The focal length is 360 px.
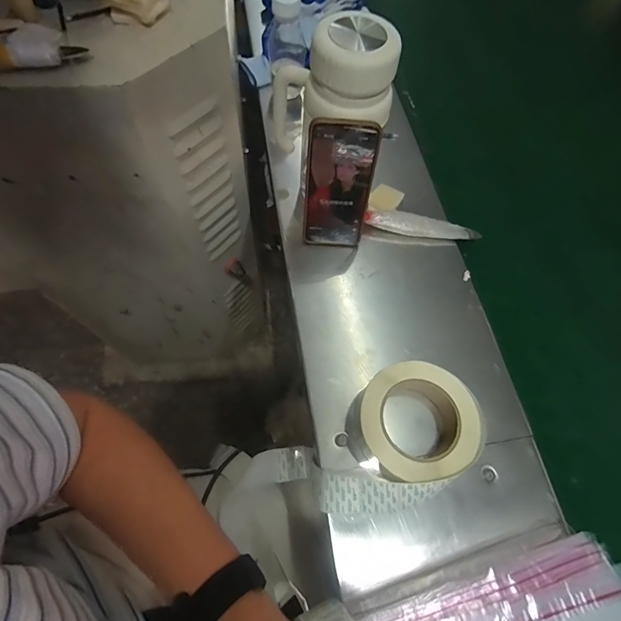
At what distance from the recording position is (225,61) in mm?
424

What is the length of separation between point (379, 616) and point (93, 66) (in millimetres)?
571

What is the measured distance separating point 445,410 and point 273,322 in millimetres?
801

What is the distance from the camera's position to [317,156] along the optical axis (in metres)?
0.404

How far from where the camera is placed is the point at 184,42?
1.245 feet

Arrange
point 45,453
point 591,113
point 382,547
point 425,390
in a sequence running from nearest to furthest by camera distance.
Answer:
point 45,453 → point 382,547 → point 425,390 → point 591,113

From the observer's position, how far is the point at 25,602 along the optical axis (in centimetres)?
17.2

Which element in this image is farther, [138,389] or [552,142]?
[138,389]

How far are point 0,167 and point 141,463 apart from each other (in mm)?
391

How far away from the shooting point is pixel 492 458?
1.309ft

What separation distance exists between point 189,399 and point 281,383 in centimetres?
27.3

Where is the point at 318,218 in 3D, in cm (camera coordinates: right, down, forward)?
(1.1, -11.6, 46.5)

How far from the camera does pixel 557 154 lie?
0.779 metres

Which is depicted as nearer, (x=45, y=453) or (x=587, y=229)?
(x=45, y=453)

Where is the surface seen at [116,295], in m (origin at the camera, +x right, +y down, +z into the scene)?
(-0.380, -0.029, 0.716)

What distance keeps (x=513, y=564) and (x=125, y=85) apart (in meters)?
0.577

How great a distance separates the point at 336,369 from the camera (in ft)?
1.411

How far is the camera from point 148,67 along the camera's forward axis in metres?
0.364

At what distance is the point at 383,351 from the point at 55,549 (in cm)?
37.5

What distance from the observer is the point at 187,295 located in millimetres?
732

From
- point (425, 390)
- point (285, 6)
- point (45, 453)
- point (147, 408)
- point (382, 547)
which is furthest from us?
point (147, 408)

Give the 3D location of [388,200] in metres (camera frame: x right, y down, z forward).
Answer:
(0.113, -0.158, 0.529)

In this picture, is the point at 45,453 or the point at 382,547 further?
the point at 382,547
